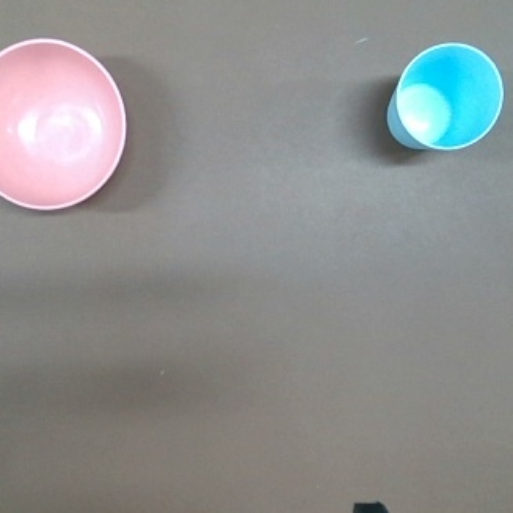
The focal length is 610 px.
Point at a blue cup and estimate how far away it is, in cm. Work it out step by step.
Position in the image: (444, 107)
Edges: (445, 44), (445, 149)
Span in the image = 149 - 44 = 105 px
True span: about 8.3 cm
Distance = focal length * true span / span in the image = 610 * 8.3 / 105 = 48.2 cm
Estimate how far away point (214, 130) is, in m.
0.531
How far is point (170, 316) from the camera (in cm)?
55.3
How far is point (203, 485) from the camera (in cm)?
57.1
